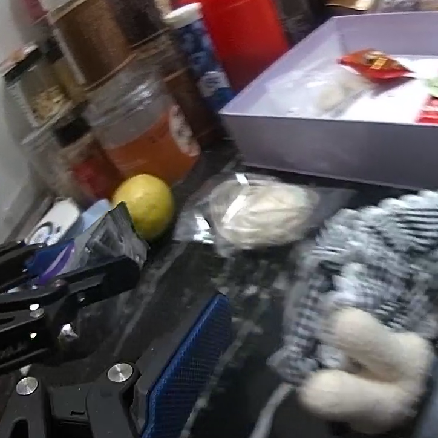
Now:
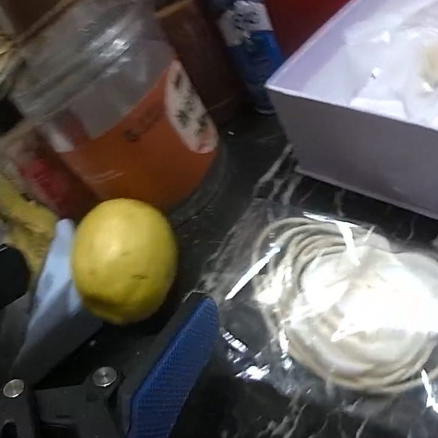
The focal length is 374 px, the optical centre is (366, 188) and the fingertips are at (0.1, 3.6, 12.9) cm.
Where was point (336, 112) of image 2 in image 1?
[254, 120]
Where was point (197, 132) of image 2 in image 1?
[187, 143]
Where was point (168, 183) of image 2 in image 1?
[170, 169]
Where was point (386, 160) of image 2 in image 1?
[279, 142]
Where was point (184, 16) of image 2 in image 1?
[179, 81]
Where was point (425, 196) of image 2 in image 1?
[302, 161]
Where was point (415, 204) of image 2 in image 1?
[299, 168]
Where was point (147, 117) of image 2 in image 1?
[159, 131]
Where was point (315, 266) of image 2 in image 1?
[242, 196]
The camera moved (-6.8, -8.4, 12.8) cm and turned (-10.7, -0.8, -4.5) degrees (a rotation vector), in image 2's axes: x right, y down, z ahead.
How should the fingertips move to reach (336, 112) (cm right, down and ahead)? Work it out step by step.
Same point in image 1: (254, 120)
Lens distortion: too large to triangulate
Depth by eye ~ 14.1 cm
Right of the camera = (x - centre x) * depth / focal length = (336 - 366) * 14.1 / 374 = -1.1 cm
Down from the camera = (y - centre y) * depth / focal length = (112 - 188) * 14.1 / 374 = -2.9 cm
Offset = (right, down, depth) - fingertips = (-1.1, -2.9, 14.1) - (0.1, 3.6, 12.9) = (-1.2, -6.5, 1.2) cm
Between the fingers? no
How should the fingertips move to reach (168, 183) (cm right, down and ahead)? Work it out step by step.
Same point in image 1: (170, 169)
Lens distortion: noticeable, but triangulation still works here
With the camera's turn undone = (170, 169) rotated by (10.7, 0.8, 4.5) degrees = (176, 82)
Shift in y = 82 - 183 = -101 px
Pixels from centre = 82 - 188 = -106 px
Depth = (focal length * move down - pixels from centre * move ahead) / shift = (374 * (-8.4) - (-106) * 12.8) / (-101) = (-3141.6 - (-1356.8)) / (-101) = -1784.8 / (-101) = 17.7 cm
Right of the camera ~ -10.4 cm
Down from the camera ~ -0.2 cm
Offset = (right, down, depth) - fingertips = (-10.4, -0.2, 17.7) - (0.1, 3.6, 12.9) = (-10.5, -3.8, 4.8) cm
Between the fingers? no
